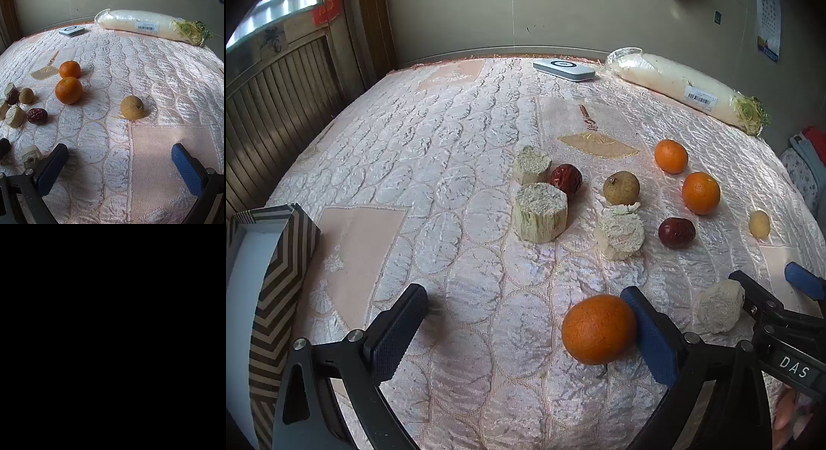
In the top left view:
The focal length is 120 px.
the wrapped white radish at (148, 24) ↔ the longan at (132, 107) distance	25.4 centimeters
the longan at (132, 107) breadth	2.4 centimeters
